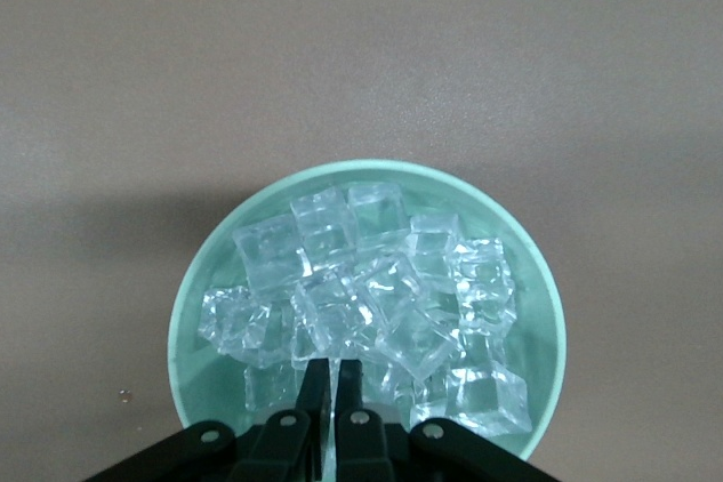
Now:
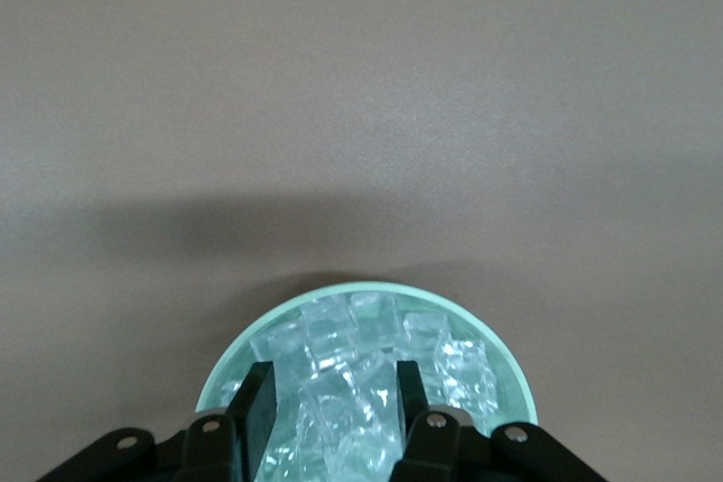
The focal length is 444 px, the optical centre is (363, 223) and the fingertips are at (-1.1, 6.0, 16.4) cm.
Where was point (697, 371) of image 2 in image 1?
out of view
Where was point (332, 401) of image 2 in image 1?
[330, 308]
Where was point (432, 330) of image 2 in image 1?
[441, 232]
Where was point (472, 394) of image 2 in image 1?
[487, 294]
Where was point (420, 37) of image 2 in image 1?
out of view
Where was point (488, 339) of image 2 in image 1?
[508, 227]
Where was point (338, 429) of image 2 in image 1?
[337, 336]
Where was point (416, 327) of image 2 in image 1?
[423, 230]
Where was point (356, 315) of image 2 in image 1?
[356, 214]
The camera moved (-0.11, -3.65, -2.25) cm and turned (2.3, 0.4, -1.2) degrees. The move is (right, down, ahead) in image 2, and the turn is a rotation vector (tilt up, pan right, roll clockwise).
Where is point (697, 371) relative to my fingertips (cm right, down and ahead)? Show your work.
Match in image 1: out of view, so can't triangulate
Depth ≈ 23.0 cm
Right of the camera ≈ 17.5 cm
Down from the camera ≈ 7.8 cm
Offset = (right, down, depth) - fingertips = (17.5, 7.8, 23.0) - (-1.1, 6.0, 16.4) = (18.6, 1.8, 6.6) cm
Is that point where the fingertips would close? no
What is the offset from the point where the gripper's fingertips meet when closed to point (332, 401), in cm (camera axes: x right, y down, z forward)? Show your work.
Match in image 1: (330, 308)
Lens distortion: small
Without the rotation = (330, 308) rotated by (-2.3, -0.4, 1.2) degrees = (325, 326)
Disparity in y = 326 - 401 = -75 px
Pixels from centre = 326 - 223 = 103 px
Depth = (focal length × move down - pixels from centre × move ahead) / disparity = (444 × (-3.65) - 103 × (-2.25)) / (-75) = (-1620.6 - (-231.75)) / (-75) = -1388.85 / (-75) = 18.5 cm
Right of the camera = (x - centre x) × depth / focal length = (332 - 363) × 18.5 / 444 = -1.3 cm
Down from the camera = (y - centre y) × depth / focal length = (401 - 223) × 18.5 / 444 = 7.4 cm
Offset = (right, down, depth) - fingertips = (-1.3, 7.4, 18.5) - (-1.1, 6.0, 16.4) = (-0.2, 1.4, 2.1) cm
Is that point where the fingertips would close? no
